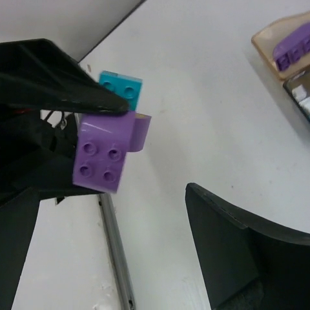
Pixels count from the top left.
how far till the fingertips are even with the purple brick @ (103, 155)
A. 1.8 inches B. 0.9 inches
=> B
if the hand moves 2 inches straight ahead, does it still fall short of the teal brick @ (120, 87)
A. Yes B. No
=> A
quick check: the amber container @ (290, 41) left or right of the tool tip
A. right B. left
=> A
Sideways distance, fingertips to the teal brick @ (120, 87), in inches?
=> right: 0.2 inches
